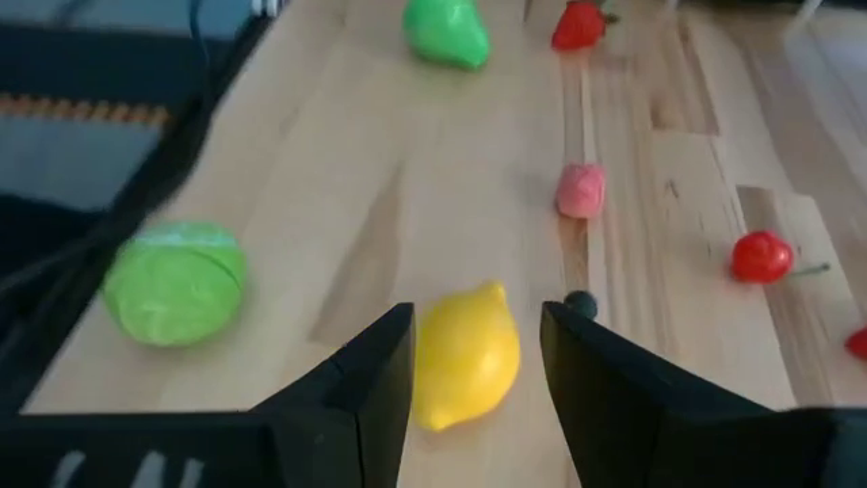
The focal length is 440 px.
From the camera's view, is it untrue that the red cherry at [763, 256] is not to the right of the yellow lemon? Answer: yes
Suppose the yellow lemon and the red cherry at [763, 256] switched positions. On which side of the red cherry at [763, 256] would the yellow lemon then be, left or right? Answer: right
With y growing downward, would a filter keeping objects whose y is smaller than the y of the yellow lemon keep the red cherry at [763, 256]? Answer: yes
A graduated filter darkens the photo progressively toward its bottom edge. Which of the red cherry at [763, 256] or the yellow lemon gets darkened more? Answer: the yellow lemon
